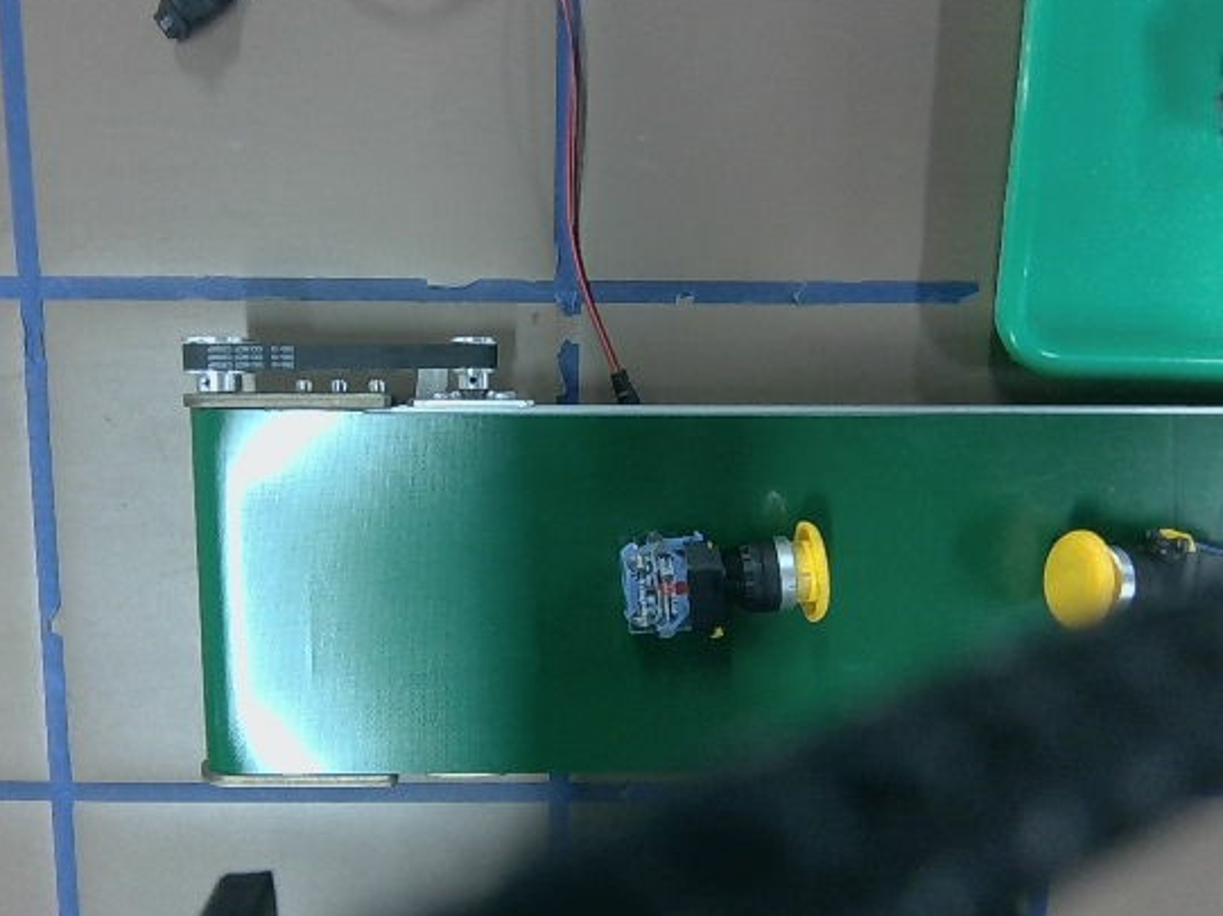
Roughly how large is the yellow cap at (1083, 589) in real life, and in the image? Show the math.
Real span ≈ 3.9 cm
Opposite edges: (1083, 530), (1083, 627)
Span in the image = 627 - 530 = 97 px
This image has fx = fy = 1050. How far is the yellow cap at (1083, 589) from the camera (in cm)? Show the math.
Depth = focal length * real span / span in the image = 1050 * 3.9 / 97 = 42.2 cm
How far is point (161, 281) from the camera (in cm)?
46.7
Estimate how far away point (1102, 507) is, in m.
0.421
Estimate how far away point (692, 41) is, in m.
0.453
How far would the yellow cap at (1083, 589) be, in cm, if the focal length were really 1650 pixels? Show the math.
Depth = focal length * real span / span in the image = 1650 * 3.9 / 97 = 66.3 cm
